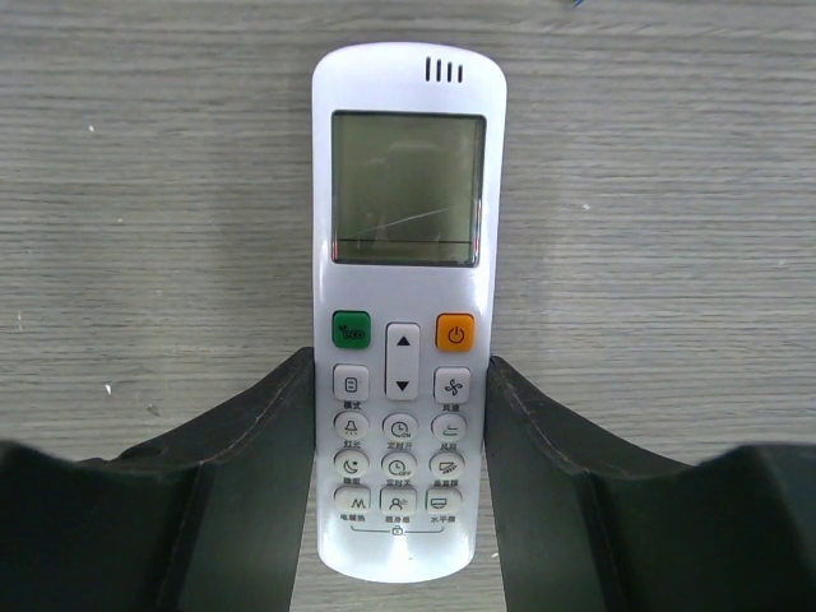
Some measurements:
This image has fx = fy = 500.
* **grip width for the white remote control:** 4.5 cm.
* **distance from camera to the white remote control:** 11.5 cm.
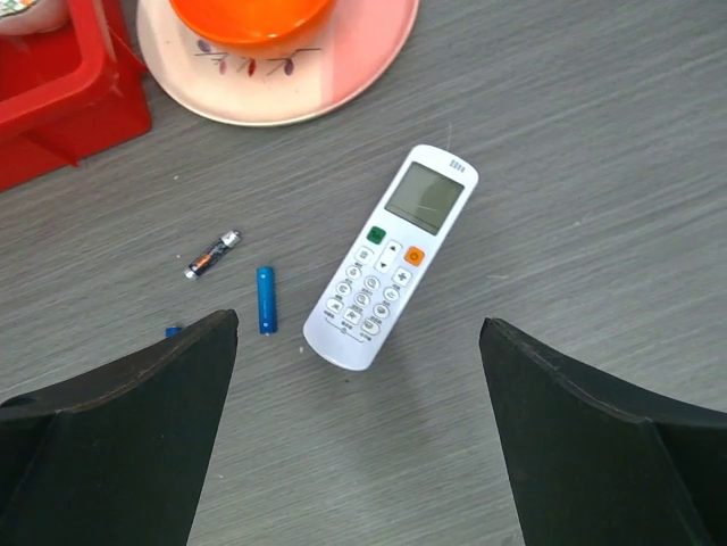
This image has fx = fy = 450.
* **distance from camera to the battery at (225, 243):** 29.0 cm.
